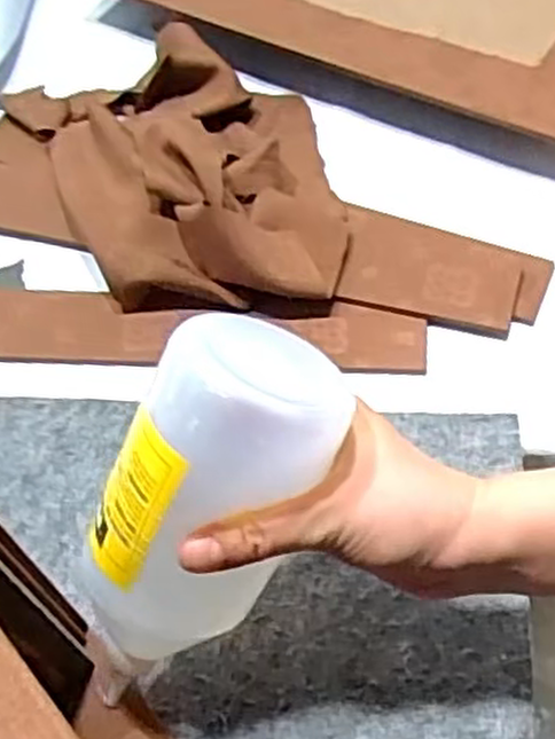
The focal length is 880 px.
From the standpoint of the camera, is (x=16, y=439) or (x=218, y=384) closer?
(x=218, y=384)

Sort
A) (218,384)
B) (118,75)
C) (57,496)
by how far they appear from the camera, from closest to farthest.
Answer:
(218,384) < (57,496) < (118,75)

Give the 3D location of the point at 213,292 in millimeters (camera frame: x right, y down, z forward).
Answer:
(-39, -47, 578)

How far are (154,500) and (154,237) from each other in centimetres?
28.4

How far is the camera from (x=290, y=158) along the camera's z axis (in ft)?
2.148

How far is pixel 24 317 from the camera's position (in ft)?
1.909

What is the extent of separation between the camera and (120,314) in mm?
585

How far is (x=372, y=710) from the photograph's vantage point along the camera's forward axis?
0.424 m

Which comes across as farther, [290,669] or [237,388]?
[290,669]

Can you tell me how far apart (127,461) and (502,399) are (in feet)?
2.035

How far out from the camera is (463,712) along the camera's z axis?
16.44 inches

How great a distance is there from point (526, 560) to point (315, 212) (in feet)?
1.052

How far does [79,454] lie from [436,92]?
352 millimetres

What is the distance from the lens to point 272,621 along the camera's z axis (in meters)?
0.455

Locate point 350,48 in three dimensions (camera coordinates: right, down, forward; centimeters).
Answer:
(5.4, -22.9, 66.6)

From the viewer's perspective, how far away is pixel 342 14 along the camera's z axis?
68.7 centimetres

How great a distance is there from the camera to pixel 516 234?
0.843 metres

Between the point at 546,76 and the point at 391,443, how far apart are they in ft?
1.251

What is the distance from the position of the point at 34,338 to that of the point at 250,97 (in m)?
0.249

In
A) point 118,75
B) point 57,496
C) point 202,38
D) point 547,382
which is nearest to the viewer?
point 57,496

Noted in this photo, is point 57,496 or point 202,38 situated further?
point 202,38

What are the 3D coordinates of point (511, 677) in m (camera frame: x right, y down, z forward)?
(0.118, 0.155, 0.423)

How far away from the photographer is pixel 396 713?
1.384 feet
